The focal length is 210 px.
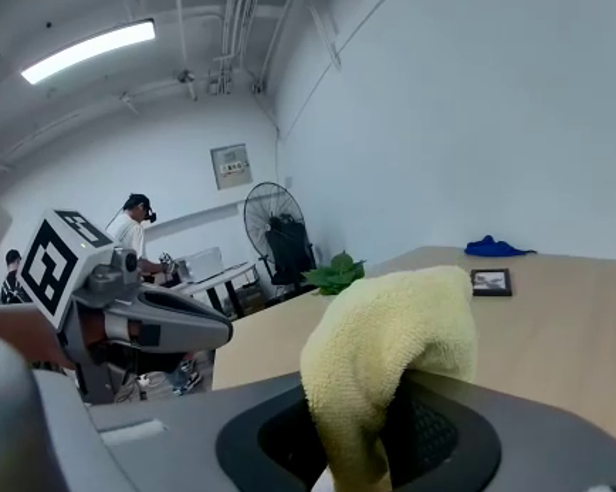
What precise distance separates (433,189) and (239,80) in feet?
10.061

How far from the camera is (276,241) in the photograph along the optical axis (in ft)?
8.011

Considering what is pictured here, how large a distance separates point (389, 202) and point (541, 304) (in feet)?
3.327

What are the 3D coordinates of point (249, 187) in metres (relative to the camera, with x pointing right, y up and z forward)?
(-0.815, 0.787, 2.955)

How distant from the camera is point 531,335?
0.705ft

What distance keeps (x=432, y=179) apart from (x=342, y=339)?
1027mm

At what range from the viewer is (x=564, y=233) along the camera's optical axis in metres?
0.369

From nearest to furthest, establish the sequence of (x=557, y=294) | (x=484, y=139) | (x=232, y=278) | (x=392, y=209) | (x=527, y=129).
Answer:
(x=557, y=294) → (x=527, y=129) → (x=484, y=139) → (x=392, y=209) → (x=232, y=278)

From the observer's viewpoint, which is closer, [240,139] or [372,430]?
[372,430]

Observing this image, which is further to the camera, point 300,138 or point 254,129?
point 254,129

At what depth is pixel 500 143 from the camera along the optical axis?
0.517 m

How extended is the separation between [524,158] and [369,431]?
2.827 feet

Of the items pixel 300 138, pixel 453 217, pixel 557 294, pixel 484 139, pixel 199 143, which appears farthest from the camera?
pixel 199 143

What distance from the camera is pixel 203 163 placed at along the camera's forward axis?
275.2cm

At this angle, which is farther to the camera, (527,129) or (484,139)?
(484,139)

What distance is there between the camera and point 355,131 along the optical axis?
4.330 ft

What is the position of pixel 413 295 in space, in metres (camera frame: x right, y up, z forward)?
(0.043, -0.021, 0.079)

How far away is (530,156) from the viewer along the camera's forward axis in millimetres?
430

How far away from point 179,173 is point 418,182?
286.9 cm

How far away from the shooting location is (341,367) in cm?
6.8

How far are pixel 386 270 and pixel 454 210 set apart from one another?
417mm

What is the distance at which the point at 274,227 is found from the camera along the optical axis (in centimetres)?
237.3

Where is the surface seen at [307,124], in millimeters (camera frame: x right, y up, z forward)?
(-51, 1194, 1996)
